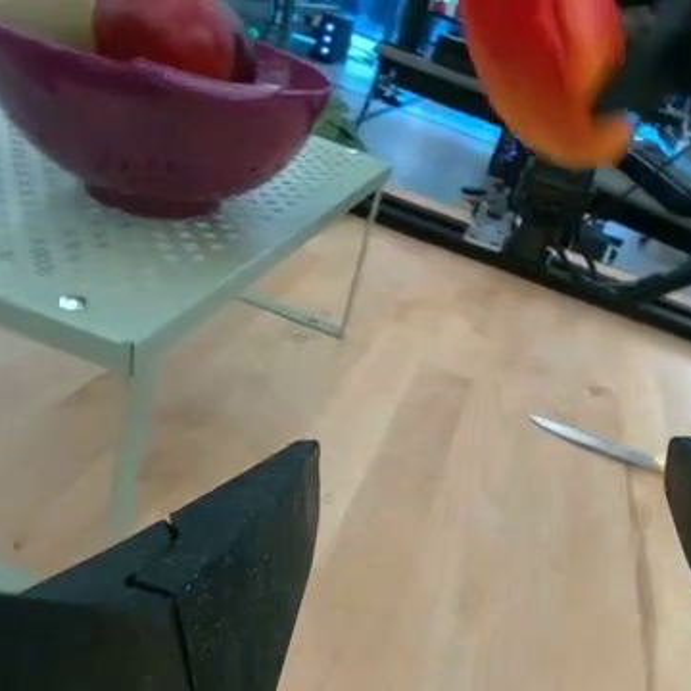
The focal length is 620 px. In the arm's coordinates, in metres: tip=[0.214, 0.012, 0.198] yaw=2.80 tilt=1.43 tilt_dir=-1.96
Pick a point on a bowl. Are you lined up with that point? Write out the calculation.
Bowl: pixel (169, 137)
Going straight down, the gripper lands: below the picture
Offset right in the picture: about -0.111 m
Offset up in the picture: about 0.149 m
Picture right, in the arm's axes = (cos(yaw), sin(yaw)) = (cos(2.80), sin(2.80)) = (-0.942, 0.335)
Picture up, in the arm's axes = (-sin(yaw), cos(yaw)) = (-0.335, -0.942)
Move = offset right * picture right + offset up * picture up = -0.111 * (-0.942, 0.335) + 0.149 * (-0.335, -0.942) = (0.055, -0.178) m
New position = tip + move = (0.214, 0.012) + (0.055, -0.178) = (0.269, -0.166) m
Distance to move = sqrt(0.055^2 + (-0.178)^2) = 0.186 m
Lined up (within 0.02 m)? 0.186 >= 0.02, so no
